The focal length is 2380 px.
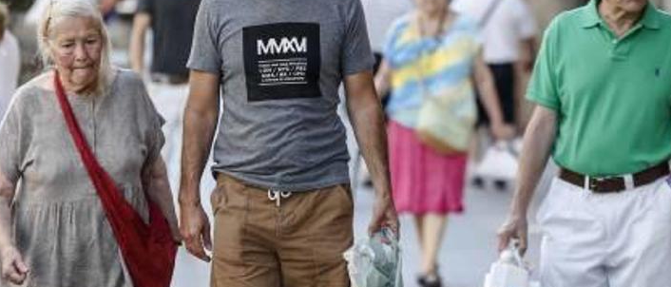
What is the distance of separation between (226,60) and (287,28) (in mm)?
211

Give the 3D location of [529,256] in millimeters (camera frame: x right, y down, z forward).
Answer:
(1066, 618, 13074)

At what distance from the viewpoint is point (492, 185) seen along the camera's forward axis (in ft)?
58.2

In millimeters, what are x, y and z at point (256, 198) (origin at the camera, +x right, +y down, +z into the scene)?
(-235, 162, 7066)

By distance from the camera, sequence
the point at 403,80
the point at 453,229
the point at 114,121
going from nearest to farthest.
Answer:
the point at 114,121 → the point at 403,80 → the point at 453,229

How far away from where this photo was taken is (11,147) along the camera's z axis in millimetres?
6984

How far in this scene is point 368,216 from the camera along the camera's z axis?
49.7 feet

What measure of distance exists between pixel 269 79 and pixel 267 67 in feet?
0.11

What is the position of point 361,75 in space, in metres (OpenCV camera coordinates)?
(0.08, -0.20, 7.11)

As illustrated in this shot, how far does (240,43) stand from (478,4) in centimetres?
1080

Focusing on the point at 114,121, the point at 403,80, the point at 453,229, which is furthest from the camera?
the point at 453,229

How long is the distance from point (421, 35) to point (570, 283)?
15.7 feet

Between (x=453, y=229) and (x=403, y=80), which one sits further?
(x=453, y=229)

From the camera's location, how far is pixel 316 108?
703 centimetres

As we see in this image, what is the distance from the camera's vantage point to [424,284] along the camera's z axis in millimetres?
12011

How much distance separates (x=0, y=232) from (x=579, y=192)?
72.7 inches

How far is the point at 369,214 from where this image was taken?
15286 millimetres

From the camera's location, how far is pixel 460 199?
12342 millimetres

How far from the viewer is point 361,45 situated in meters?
7.10

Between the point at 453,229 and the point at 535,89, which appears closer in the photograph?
the point at 535,89

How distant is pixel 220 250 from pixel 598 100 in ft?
4.24

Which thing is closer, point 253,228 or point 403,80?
point 253,228

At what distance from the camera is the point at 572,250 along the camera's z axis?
7.49 metres
